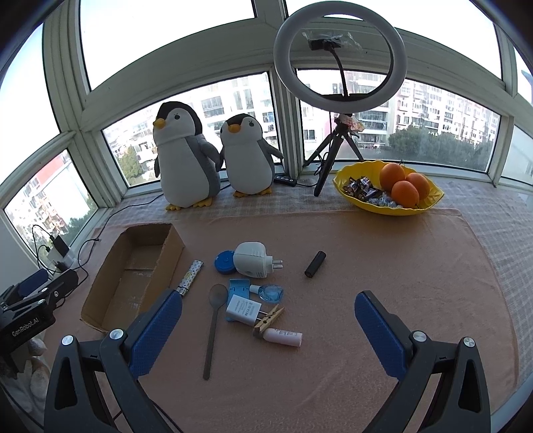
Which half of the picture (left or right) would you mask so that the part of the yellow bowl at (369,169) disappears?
Right.
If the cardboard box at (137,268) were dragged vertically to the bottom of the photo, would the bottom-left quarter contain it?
Yes.
